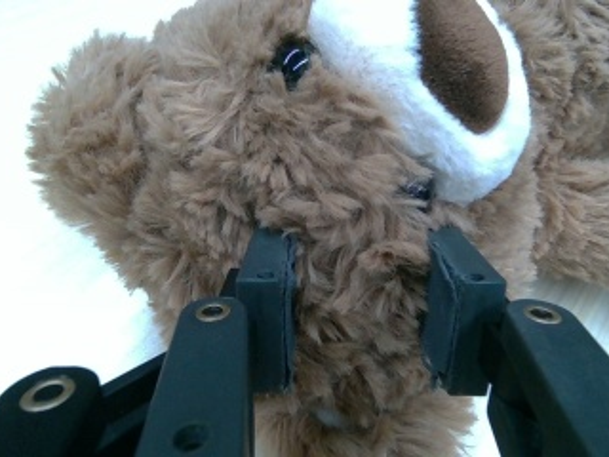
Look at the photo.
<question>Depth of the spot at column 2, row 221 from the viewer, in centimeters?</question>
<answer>18.0 cm, roughly.</answer>
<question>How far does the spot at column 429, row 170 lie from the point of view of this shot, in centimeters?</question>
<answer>That's 9.0 cm.</answer>
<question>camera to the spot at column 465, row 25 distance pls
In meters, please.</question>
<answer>I'd say 0.086 m.</answer>
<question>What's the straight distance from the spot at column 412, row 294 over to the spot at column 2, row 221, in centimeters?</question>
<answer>I'd say 17.8 cm.</answer>
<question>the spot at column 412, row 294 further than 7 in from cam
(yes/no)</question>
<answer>No</answer>
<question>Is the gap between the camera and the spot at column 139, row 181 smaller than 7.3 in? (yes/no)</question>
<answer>Yes</answer>
